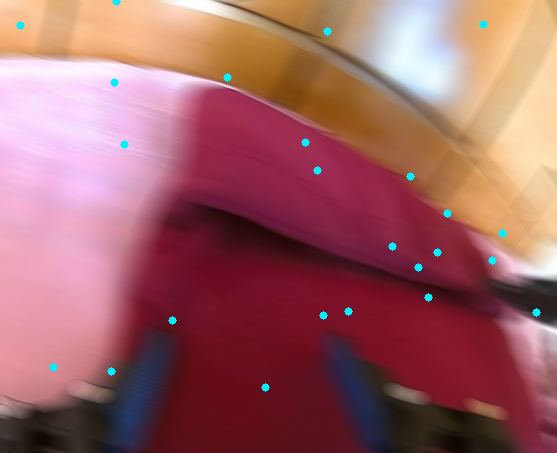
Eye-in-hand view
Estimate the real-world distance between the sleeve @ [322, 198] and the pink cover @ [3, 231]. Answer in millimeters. approx. 173 millimeters
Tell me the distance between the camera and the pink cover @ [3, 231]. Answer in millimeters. approx. 93 millimeters
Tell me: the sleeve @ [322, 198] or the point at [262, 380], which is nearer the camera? the point at [262, 380]
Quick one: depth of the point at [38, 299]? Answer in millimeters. approx. 84 millimeters
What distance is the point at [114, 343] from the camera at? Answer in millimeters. approx. 91 millimeters
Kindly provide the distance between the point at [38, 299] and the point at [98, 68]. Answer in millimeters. approx. 340 millimeters
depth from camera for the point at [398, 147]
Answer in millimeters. approx. 521 millimeters
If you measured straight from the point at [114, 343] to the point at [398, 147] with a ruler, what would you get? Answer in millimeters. approx. 557 millimeters
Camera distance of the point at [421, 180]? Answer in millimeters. approx. 575 millimeters
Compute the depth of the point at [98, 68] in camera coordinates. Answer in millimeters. approx. 288 millimeters
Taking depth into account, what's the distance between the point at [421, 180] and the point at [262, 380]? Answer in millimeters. approx. 588 millimeters
